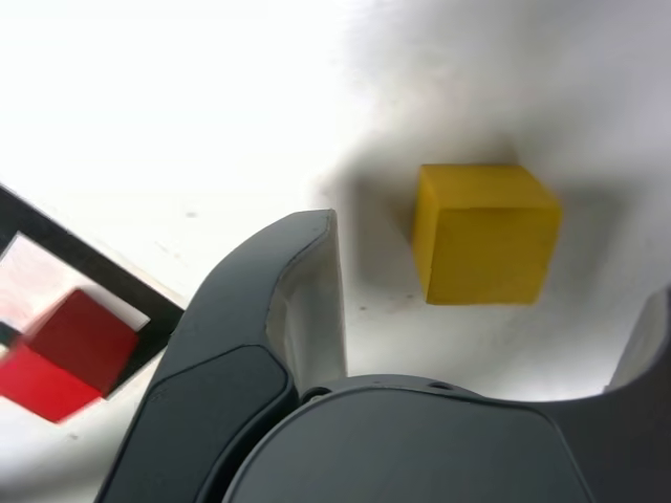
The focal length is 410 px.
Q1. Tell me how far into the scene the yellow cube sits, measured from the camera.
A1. 135 mm

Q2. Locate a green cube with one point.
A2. Not found

